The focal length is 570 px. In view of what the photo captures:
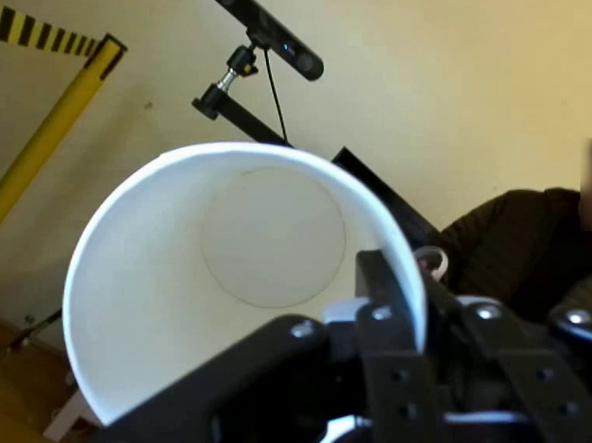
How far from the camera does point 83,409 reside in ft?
5.88

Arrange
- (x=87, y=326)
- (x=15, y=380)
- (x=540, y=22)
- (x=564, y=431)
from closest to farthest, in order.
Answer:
(x=564, y=431), (x=87, y=326), (x=15, y=380), (x=540, y=22)

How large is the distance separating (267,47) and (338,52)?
136.6 centimetres

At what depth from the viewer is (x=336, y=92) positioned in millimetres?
2097

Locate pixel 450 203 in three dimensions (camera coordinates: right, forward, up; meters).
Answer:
(0.619, 2.303, 0.073)

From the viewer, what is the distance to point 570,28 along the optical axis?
7.049 feet

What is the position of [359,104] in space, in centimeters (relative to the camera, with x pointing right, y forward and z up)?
(23.4, 212.4, 43.5)

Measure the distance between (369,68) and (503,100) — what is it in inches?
21.48

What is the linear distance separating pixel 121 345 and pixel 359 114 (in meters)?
2.03

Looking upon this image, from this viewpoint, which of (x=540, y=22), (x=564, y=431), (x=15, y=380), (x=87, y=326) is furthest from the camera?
(x=540, y=22)

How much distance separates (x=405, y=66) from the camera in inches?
82.89

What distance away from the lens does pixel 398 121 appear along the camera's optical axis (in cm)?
216.3

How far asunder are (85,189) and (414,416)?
85.24 inches

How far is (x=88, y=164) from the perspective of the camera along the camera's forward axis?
2076 millimetres

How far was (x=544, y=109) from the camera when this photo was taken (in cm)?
223.3

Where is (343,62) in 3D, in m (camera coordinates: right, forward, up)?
(0.172, 2.071, 0.577)

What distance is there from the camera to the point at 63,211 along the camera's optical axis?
210.2cm

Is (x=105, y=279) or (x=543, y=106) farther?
(x=543, y=106)

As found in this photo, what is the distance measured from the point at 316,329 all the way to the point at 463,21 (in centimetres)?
218.8

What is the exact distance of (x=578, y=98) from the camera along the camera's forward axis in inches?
88.20

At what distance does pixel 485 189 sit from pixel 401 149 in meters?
0.40

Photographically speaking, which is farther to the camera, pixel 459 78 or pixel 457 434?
pixel 459 78

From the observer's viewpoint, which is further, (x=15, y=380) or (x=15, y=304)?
(x=15, y=304)
